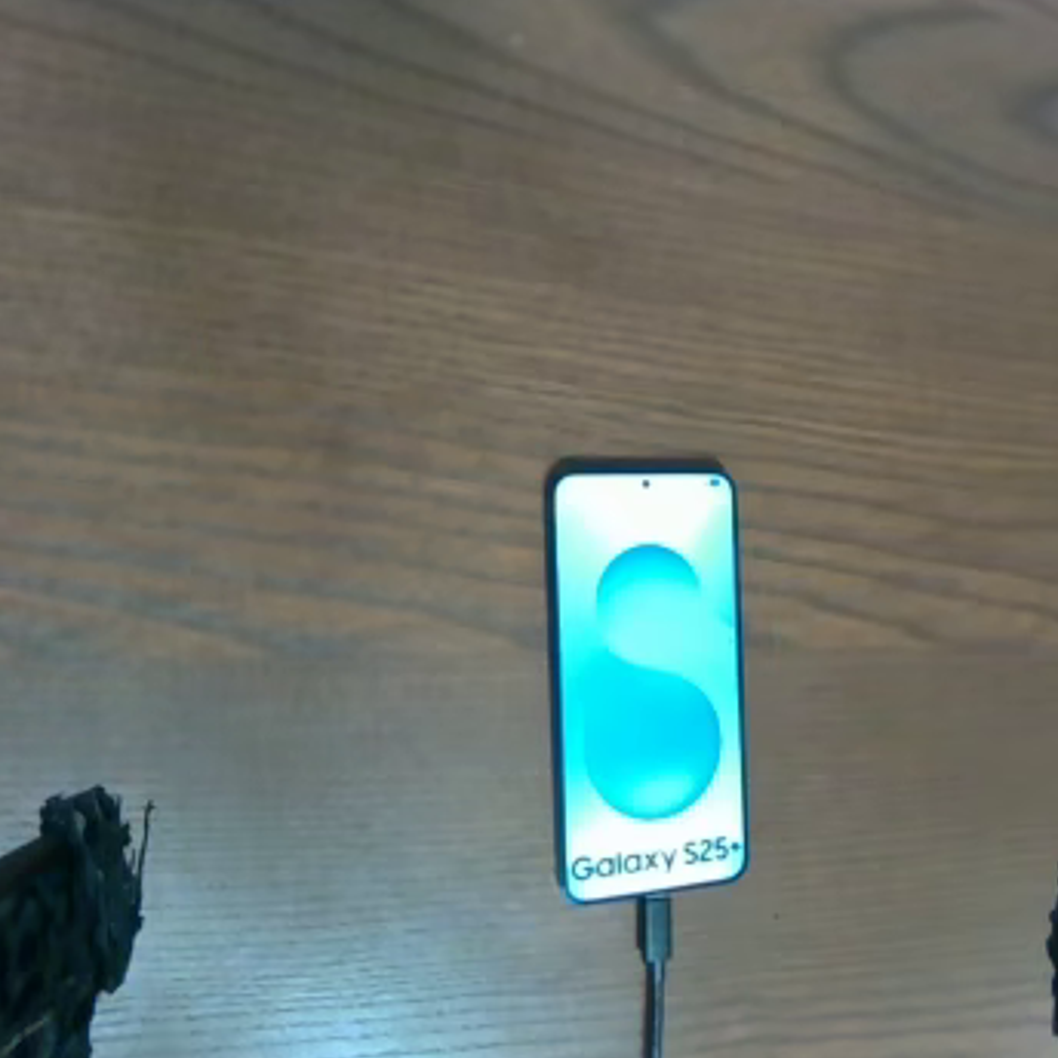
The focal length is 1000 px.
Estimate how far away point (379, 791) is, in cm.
34.4
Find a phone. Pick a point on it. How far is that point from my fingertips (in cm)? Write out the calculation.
Where the fingertips would meet: pixel (581, 896), depth ≈ 9.5 cm
Phone: pixel (641, 555), depth ≈ 37.2 cm
Ahead = object depth - fingertip depth = 37.2 - 9.5 = 27.7 cm
Right of the fingertips ≈ 1.9 cm
Down from the fingertips ≈ -2.9 cm
Total distance = √(ahead² + right² + down²) = √(27.7² + 1.9² + (-2.9)²) = 27.9 cm
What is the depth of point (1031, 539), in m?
0.45
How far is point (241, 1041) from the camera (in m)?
0.33
